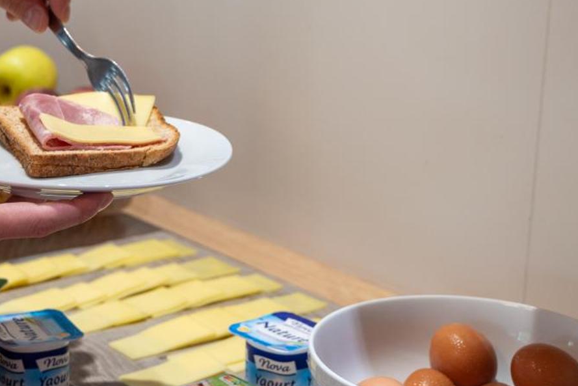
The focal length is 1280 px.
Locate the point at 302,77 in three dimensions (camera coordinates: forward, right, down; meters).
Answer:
(1.54, 0.02, -0.14)

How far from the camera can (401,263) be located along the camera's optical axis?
1.49 metres

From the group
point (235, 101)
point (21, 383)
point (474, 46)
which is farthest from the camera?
point (235, 101)

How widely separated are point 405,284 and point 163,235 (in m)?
0.30

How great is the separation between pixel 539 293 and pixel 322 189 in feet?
1.05

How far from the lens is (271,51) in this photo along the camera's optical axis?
5.16ft

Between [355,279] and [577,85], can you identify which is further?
[355,279]

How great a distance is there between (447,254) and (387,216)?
9 cm

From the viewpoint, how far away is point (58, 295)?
4.43ft

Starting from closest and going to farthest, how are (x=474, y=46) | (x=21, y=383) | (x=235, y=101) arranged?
(x=21, y=383)
(x=474, y=46)
(x=235, y=101)

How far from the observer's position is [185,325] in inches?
50.9

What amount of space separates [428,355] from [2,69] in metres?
0.85

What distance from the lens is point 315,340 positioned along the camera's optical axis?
1.06 meters

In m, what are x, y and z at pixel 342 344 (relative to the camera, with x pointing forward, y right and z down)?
(1.11, 0.05, 0.13)

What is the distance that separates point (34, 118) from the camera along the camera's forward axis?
1126mm

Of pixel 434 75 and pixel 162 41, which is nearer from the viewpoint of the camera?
pixel 434 75

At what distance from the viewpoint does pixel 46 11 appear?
1163mm

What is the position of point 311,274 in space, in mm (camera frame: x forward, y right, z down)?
(1547, 27, 97)

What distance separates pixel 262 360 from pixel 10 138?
0.98 ft

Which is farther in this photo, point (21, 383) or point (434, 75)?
point (434, 75)

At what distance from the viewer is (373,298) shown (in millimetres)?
1470

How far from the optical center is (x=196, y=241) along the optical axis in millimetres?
1629

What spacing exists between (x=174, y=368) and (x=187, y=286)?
19cm
